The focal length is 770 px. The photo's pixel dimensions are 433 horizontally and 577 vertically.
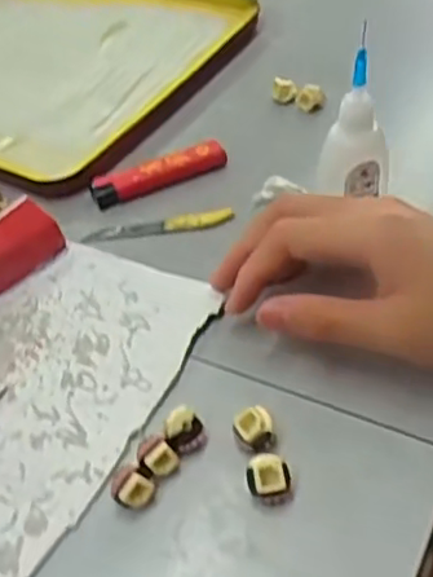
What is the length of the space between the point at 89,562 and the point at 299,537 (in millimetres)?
79

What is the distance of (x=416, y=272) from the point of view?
0.315 metres

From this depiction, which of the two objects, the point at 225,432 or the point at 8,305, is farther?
the point at 8,305

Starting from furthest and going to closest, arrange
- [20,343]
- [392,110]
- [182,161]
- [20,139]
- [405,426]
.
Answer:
1. [392,110]
2. [20,139]
3. [182,161]
4. [20,343]
5. [405,426]

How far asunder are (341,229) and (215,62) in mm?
239

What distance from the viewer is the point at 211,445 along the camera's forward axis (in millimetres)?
314

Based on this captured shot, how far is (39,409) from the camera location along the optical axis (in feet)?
1.085

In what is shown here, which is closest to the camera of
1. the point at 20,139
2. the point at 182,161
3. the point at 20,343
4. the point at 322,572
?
the point at 322,572

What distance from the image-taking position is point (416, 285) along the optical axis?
1.034 ft

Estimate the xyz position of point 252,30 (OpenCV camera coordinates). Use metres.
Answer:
(0.025, -0.178, 0.535)

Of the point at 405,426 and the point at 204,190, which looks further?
the point at 204,190

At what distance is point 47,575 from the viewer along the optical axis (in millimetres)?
280

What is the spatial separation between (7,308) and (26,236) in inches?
1.48

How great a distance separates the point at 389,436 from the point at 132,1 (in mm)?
422

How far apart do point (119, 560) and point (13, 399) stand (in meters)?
0.091

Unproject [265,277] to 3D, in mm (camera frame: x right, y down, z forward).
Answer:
(21, -5, 336)

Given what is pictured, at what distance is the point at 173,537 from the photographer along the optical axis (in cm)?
28.9

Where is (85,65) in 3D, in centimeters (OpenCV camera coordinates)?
(-9.2, -15.7, 53.6)

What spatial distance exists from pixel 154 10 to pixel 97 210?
22.1 centimetres

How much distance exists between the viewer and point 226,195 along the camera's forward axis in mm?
435

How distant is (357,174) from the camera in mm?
385

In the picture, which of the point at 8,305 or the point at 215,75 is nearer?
the point at 8,305

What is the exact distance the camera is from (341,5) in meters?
0.728
